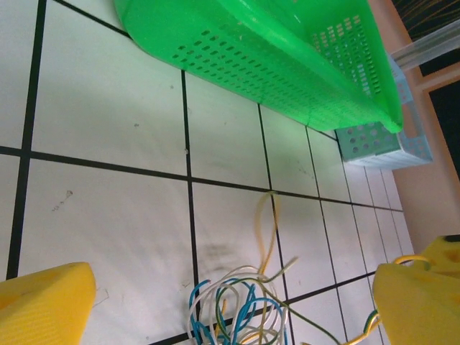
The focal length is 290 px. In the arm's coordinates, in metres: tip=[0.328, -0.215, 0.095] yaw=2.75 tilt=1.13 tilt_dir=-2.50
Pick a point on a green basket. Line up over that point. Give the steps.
Green basket: pixel (307, 59)
Spot straight below the gripper: (112, 286)
Gap right in the picture ≈ 0.051 m
Gap up in the picture ≈ 0.126 m
Picture right, in the arm's axes = (cos(yaw), sin(yaw)) = (cos(2.75), sin(2.75)) = (-0.924, 0.382)
Picture up, in the arm's axes = (-sin(yaw), cos(yaw)) = (-0.382, -0.924)
Move = gap right × picture right + gap up × picture up = 0.051 × (-0.924, 0.382) + 0.126 × (-0.382, -0.924) = (-0.095, -0.097) m
Goal = tip + move = (0.328, -0.215) + (-0.095, -0.097) = (0.233, -0.312) m
Length of the move = √((-0.095)² + (-0.097)²) = 0.136 m
Lined up before the move (within 0.02 m)? 0.136 ≥ 0.02, so no
